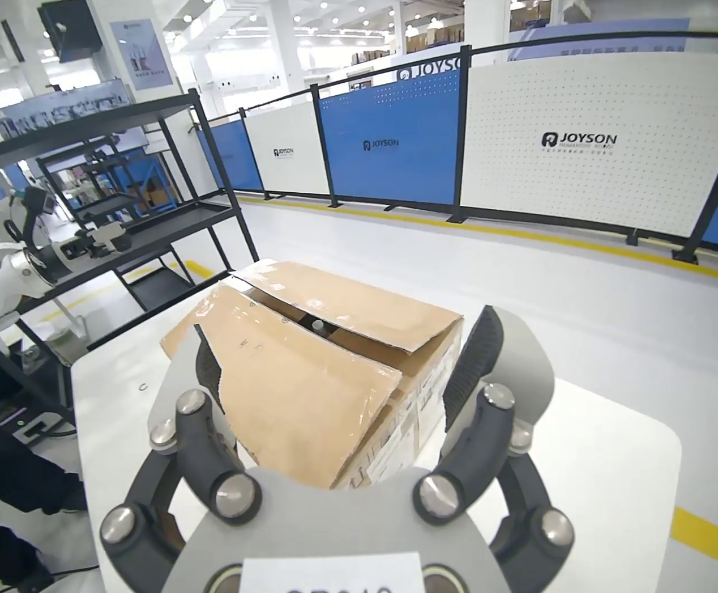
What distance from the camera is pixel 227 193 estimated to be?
929 millimetres

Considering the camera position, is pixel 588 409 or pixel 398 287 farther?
pixel 398 287

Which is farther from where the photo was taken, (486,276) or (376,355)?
(486,276)

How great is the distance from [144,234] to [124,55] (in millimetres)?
3021

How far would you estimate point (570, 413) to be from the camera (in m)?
0.35

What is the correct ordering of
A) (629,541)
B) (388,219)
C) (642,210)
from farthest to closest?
1. (388,219)
2. (642,210)
3. (629,541)

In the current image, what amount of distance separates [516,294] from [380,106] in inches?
75.23

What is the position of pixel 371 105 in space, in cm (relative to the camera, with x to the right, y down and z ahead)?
(10.1, -164.2, 231.8)

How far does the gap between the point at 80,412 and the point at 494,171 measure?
249.2cm

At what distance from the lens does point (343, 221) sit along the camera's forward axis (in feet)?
8.87

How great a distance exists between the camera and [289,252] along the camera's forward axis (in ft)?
7.64

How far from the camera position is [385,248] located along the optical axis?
2.15m

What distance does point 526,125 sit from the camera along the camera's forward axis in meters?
1.78

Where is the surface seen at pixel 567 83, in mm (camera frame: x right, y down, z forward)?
(1245, -1270, 1527)

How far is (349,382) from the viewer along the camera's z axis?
0.25 m

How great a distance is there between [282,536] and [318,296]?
0.953 feet

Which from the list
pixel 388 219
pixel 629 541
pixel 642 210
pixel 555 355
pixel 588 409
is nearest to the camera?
pixel 629 541

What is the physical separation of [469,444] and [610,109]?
2290 mm

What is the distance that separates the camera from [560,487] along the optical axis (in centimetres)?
29.1

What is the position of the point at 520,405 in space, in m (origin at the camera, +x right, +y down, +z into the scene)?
(0.044, 0.030, 0.074)

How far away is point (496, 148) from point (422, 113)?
2.142 feet

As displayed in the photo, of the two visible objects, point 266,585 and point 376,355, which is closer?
point 266,585

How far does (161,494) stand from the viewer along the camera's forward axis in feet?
0.22
